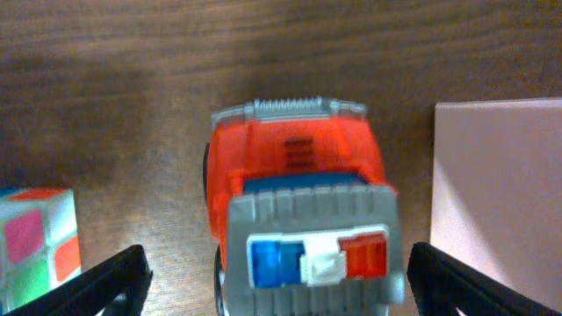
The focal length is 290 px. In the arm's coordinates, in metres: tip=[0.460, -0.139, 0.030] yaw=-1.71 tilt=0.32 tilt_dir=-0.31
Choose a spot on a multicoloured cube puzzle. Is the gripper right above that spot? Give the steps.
Multicoloured cube puzzle: pixel (39, 251)
Going straight down, the gripper lands at: (275, 219)
Gap right in the picture ≈ -0.089 m
Gap up in the picture ≈ -0.003 m
Picture right, in the arm's axes = (cos(yaw), sin(yaw)) = (cos(-1.71), sin(-1.71)) = (-0.139, -0.990)
Picture up, in the arm's axes = (-sin(yaw), cos(yaw)) = (0.990, -0.139)
Move = gap right · picture right + gap up · picture up = -0.089 · (-0.139, -0.990) + (-0.003) · (0.990, -0.139) = (0.009, 0.089) m
New position = tip + move = (0.460, -0.139) + (0.009, 0.089) = (0.469, -0.050) m
Distance to move = √(0.009² + 0.089²) = 0.089 m
Lined up (within 0.02 m)? 0.089 ≥ 0.02, so no
